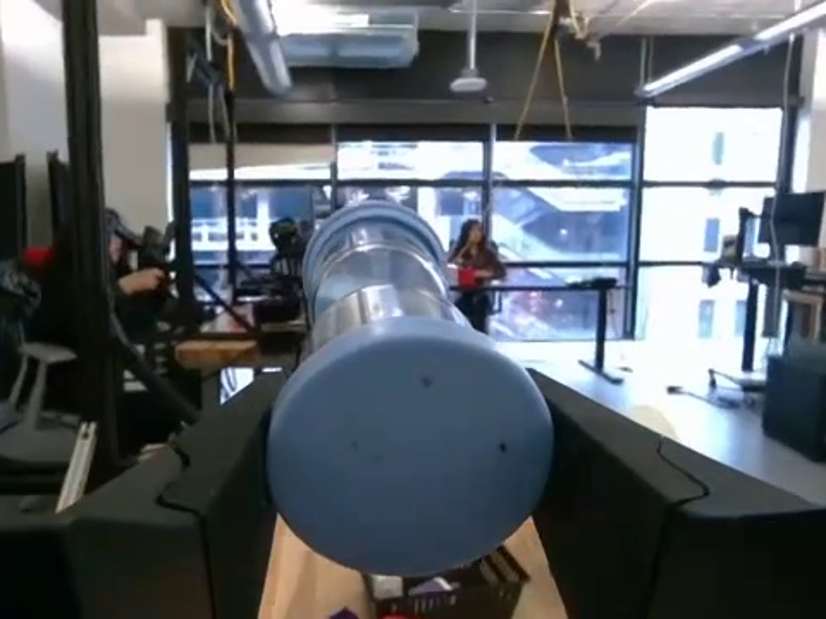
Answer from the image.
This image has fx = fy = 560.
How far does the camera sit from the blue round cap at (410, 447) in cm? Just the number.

8.3

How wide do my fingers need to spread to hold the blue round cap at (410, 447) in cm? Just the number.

4.2

